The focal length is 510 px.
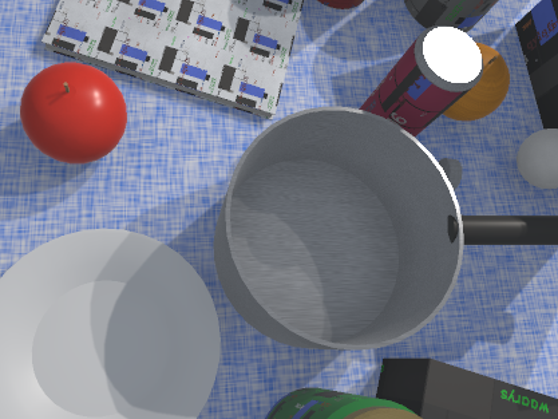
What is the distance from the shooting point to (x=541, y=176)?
0.47 meters

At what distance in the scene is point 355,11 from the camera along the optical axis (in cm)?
51.7

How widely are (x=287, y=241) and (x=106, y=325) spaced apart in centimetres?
15.6

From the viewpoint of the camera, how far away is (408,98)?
14.88 inches

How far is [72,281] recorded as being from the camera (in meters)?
0.38

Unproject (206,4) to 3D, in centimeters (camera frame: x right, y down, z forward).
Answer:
(-6.7, -18.9, 46.5)

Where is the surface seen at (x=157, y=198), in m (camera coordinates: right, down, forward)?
(-0.100, -0.009, 0.417)

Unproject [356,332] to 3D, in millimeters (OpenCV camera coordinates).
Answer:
(63, 101, 421)

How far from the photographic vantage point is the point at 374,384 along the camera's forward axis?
0.42 metres

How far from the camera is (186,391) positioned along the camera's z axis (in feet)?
1.21

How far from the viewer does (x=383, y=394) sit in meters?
0.40

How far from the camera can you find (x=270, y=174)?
44.2cm

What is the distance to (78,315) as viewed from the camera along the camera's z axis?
37.6 centimetres
